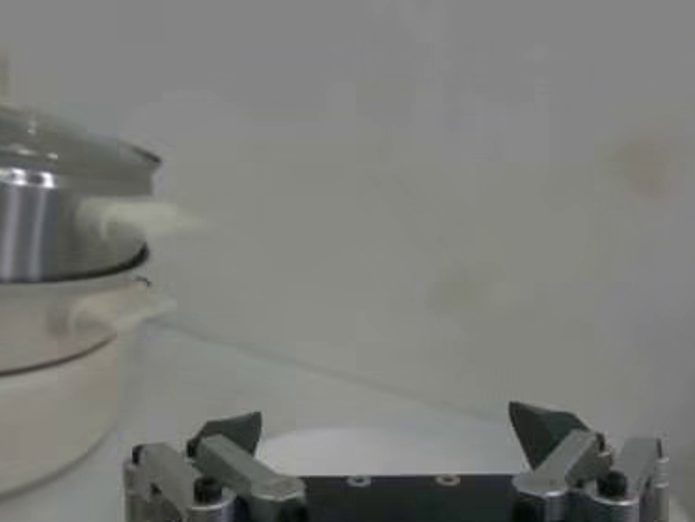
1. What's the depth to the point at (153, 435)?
507 millimeters.
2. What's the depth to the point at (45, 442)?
397 millimeters.
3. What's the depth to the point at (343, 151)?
697 millimeters.
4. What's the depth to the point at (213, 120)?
721 millimeters.
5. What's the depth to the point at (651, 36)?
628 millimeters.
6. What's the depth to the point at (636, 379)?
685 millimeters.
